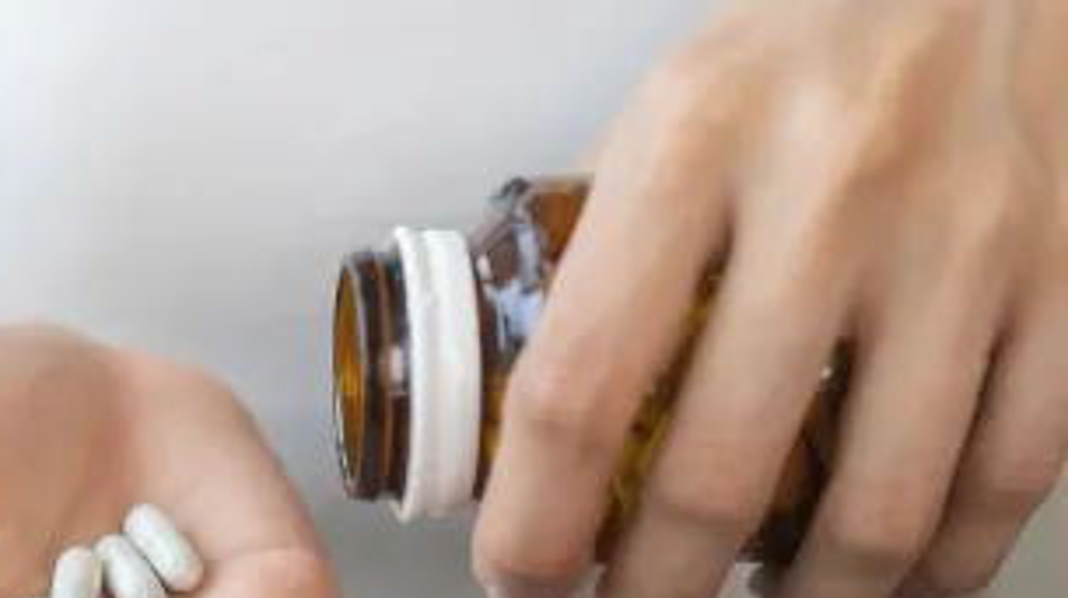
Prompt: I want to know how far the surface at (64,554) is from the amber glass bottle seen at (467,361).
Response: approx. 3.2 inches

Prompt: Compute the depth of the amber glass bottle seen at (467,361) in camera coordinates.
Response: approx. 21.1 inches

Prompt: Camera distance of the surface at (64,554)?
Response: approx. 22.8 inches

